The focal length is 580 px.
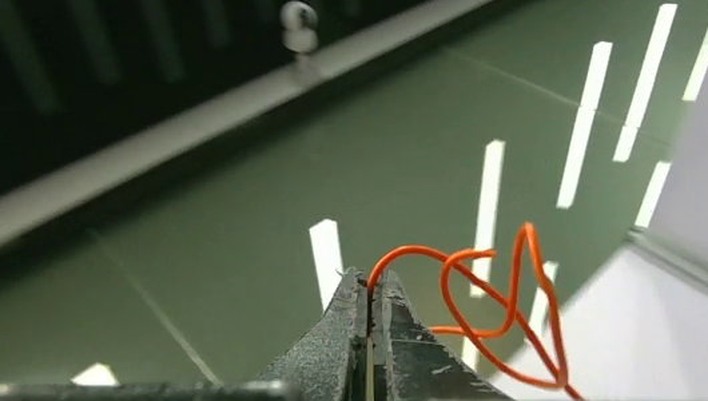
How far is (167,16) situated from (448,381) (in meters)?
1.461

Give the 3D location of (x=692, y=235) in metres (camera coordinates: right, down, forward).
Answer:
(0.546, 0.057, 0.905)

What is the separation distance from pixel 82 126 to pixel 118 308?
49.5 centimetres

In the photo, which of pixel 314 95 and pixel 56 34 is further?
pixel 314 95

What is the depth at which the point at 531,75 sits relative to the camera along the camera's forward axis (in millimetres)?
1661

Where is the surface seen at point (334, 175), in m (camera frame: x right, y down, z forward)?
(-0.044, -0.057, 1.353)

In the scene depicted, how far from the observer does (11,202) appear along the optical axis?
1.248 metres

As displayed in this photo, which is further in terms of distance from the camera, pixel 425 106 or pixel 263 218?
pixel 425 106

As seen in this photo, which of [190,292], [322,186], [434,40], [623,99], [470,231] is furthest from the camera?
[434,40]

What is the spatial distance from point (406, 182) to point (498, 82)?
51.8 centimetres

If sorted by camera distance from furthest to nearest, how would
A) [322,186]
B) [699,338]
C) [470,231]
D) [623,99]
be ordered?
[623,99], [322,186], [470,231], [699,338]

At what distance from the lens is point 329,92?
1605 mm

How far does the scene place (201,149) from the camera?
140.2cm

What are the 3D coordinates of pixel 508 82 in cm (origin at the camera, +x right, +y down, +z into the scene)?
(43.9, -33.6, 163.2)

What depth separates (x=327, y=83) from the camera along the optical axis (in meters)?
1.593

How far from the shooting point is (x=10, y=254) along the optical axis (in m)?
1.178

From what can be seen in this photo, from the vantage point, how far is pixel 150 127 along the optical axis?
144.8 cm

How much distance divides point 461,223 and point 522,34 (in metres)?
0.931

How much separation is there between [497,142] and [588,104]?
0.303 meters

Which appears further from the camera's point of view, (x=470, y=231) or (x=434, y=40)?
(x=434, y=40)

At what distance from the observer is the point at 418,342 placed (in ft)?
0.312

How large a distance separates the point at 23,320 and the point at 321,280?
0.547m

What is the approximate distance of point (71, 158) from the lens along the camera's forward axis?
134.8 cm
